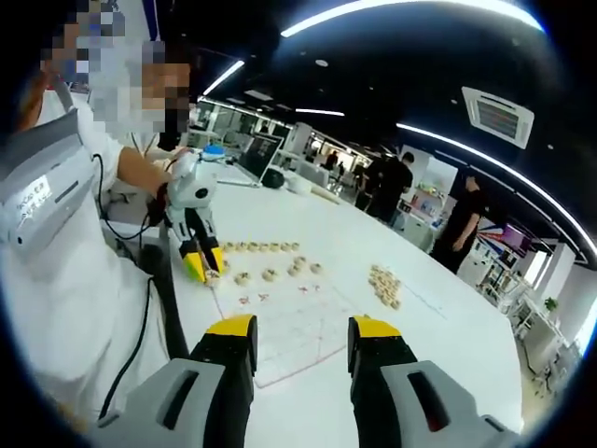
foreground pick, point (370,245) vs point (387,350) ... point (387,350)
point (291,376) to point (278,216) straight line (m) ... 0.546
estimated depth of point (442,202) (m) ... 3.292
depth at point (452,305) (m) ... 0.500
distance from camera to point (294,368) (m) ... 0.209
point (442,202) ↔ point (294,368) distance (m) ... 4.285
